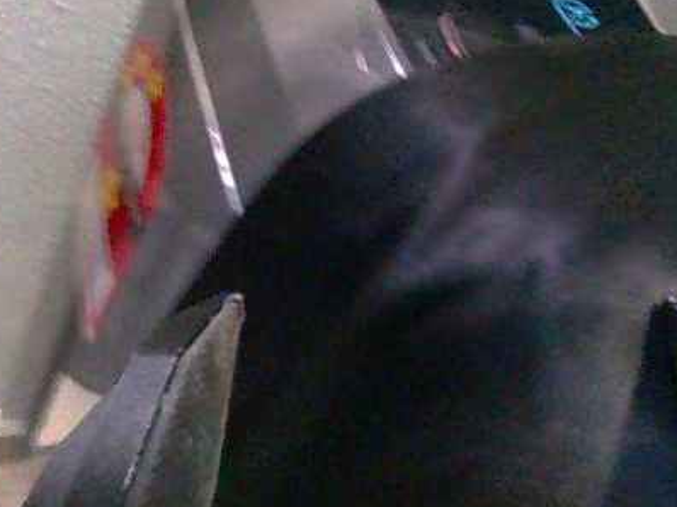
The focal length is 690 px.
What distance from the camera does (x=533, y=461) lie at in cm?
9.9

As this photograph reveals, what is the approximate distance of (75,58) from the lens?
43.7 centimetres

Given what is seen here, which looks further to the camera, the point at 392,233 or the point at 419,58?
the point at 419,58

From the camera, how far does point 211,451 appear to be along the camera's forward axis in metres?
0.098

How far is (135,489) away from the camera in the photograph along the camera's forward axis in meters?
0.072

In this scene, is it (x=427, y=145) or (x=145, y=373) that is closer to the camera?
(x=145, y=373)

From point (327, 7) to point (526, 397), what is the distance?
0.356 feet

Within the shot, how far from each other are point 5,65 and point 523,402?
16.59 inches

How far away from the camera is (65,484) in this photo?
2.85 inches

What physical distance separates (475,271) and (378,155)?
0.032 metres

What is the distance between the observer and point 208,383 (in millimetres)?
96

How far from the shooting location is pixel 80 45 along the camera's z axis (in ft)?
1.413

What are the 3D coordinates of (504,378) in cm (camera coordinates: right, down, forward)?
(2.6, 1.9, 10.6)

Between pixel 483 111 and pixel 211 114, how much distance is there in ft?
0.285

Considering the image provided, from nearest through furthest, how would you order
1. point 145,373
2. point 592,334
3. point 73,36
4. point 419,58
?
point 145,373 < point 592,334 < point 419,58 < point 73,36

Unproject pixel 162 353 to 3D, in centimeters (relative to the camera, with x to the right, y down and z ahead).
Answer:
(-2.2, 1.3, 9.0)

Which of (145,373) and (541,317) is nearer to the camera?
(145,373)

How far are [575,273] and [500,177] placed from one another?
0.074 feet

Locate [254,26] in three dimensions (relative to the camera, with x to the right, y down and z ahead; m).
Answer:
(-0.022, -0.060, 0.178)

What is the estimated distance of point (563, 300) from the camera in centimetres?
11.0

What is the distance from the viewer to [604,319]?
0.352 ft

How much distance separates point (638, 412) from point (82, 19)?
410 millimetres

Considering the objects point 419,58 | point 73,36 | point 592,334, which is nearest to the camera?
point 592,334
